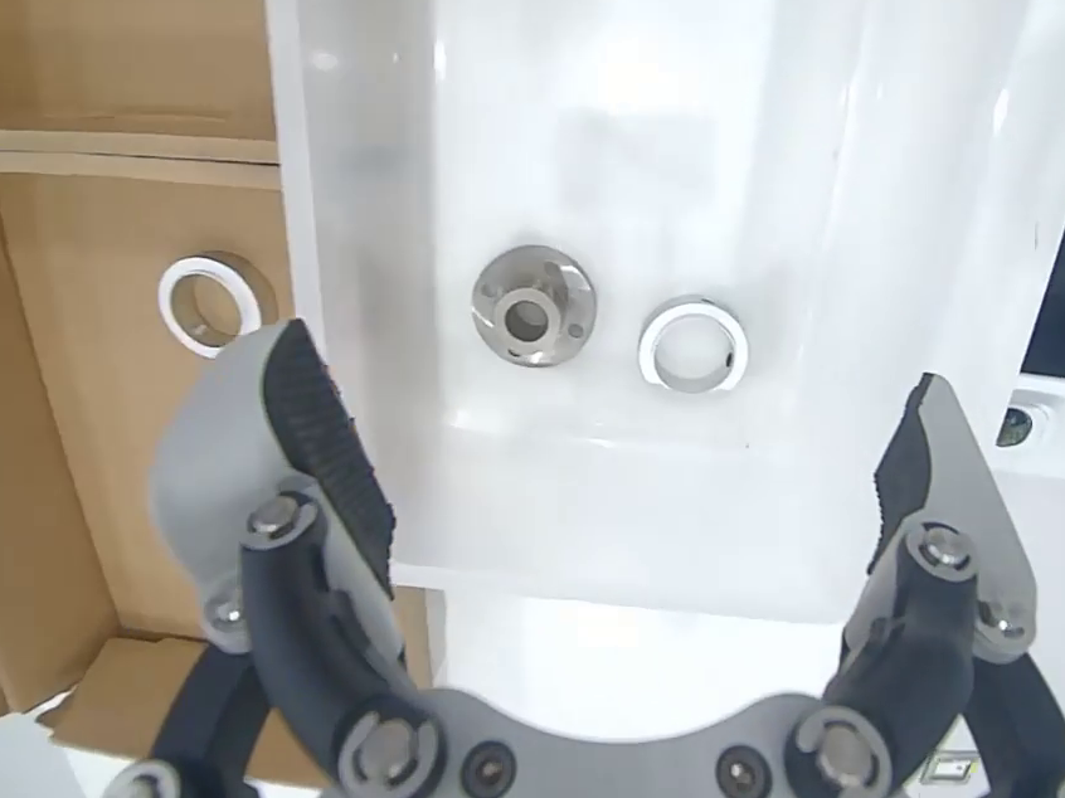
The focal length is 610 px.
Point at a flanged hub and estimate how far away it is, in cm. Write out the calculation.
Position in the image: (535, 307)
Opposite edges: (481, 271), (585, 341)
Size in the image = sqrt((585 - 481)^2 + (341 - 271)^2) = 125 px
Real size: about 5.5 cm
Distance = focal length * real size / size in the image = 610 * 5.5 / 125 = 26.8 cm
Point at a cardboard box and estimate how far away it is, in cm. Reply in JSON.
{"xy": [48, 335], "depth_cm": 29.3}
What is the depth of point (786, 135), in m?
0.247
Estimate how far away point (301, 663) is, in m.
0.068
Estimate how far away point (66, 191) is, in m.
0.265
